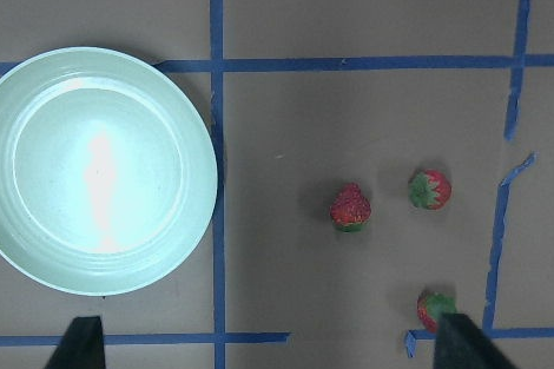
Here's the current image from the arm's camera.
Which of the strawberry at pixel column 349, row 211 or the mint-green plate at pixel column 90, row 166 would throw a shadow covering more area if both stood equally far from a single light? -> the mint-green plate
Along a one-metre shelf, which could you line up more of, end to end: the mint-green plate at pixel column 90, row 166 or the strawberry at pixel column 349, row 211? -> the strawberry
